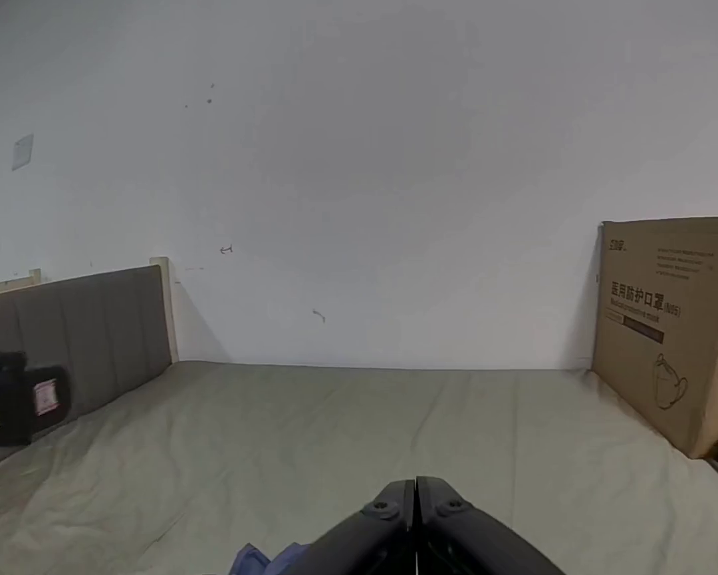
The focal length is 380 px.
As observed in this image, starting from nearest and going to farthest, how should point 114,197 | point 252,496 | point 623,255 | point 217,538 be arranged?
point 217,538 → point 252,496 → point 623,255 → point 114,197

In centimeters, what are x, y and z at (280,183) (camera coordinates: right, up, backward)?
(-26.4, 34.0, -121.0)

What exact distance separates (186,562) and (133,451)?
366mm

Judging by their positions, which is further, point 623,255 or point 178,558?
point 623,255

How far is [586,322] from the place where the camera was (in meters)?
1.081

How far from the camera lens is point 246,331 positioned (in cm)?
129.5

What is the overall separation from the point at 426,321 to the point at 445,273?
163 mm

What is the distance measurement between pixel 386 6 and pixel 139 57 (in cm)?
102.8

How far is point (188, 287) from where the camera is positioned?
132.0 cm

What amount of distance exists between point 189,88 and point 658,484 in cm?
177.4

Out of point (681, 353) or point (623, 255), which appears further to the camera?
point (623, 255)

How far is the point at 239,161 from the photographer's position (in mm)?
1227

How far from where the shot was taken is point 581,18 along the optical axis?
0.938 meters

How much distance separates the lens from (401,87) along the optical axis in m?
1.098

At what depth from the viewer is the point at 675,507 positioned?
38.2 centimetres

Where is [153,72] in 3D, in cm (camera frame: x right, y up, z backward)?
(-85.9, 86.6, -125.3)

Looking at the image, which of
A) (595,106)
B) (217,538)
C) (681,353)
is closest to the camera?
(217,538)

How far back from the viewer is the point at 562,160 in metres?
1.031

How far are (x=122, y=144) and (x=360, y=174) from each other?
3.336 ft

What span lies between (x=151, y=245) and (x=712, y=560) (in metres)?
1.738

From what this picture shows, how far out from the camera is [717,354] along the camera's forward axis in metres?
0.473

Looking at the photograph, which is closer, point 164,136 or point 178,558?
point 178,558

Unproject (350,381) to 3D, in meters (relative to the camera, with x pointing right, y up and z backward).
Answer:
(-0.028, -0.272, -1.078)
